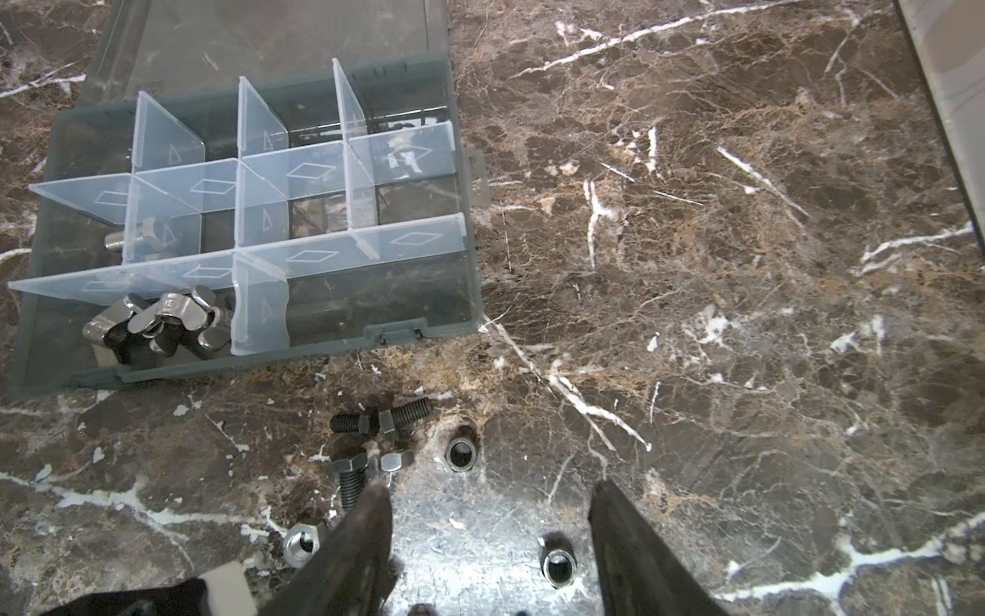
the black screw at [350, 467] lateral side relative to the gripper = left
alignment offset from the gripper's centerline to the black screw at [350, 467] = 9.2 cm to the left / 9.8 cm down
